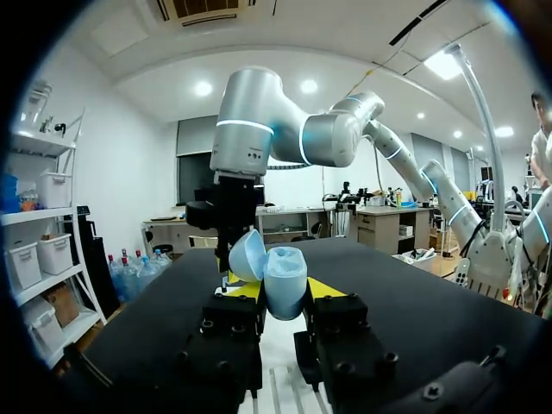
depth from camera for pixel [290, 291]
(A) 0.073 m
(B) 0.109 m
B
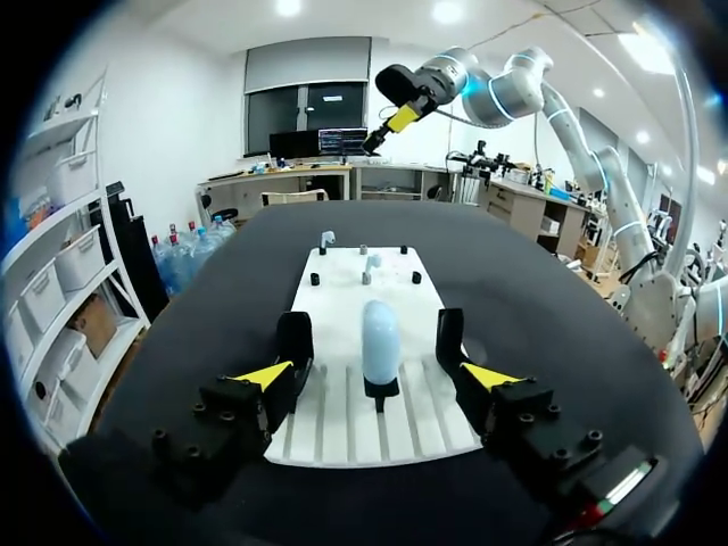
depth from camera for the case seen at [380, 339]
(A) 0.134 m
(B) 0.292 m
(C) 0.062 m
A
